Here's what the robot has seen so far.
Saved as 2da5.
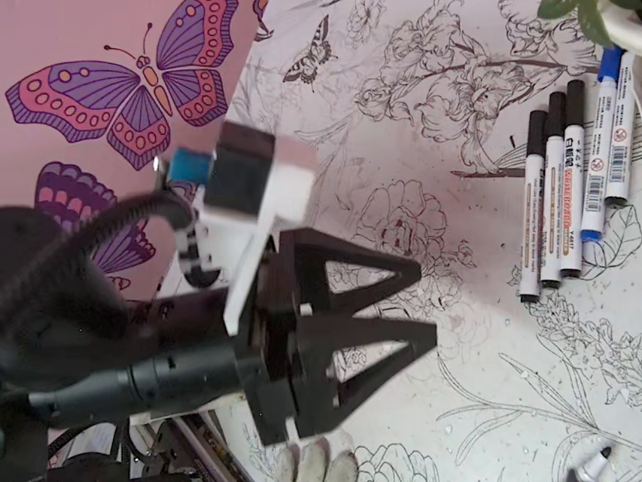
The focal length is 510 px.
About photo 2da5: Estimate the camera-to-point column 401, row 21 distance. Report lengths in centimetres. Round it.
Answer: 50 cm
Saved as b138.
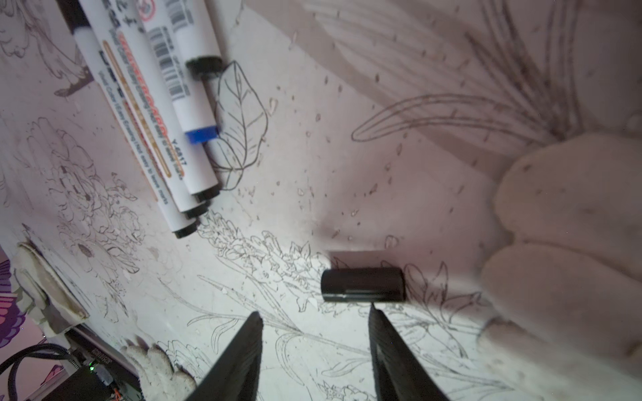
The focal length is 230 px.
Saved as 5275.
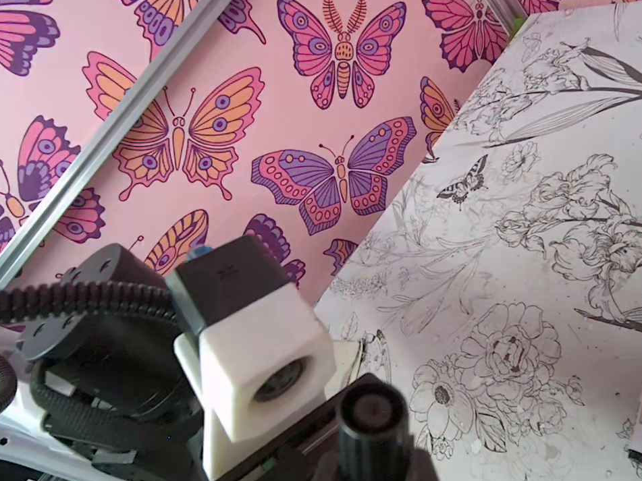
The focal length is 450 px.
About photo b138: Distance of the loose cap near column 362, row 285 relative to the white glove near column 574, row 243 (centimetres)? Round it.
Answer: 7 cm
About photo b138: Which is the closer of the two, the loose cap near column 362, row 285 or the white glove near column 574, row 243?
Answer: The white glove
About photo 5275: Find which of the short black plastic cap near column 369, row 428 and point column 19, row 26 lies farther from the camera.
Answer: Point column 19, row 26
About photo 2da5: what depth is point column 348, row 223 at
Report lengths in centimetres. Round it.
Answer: 50 cm
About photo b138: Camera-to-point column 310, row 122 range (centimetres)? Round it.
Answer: 9 cm
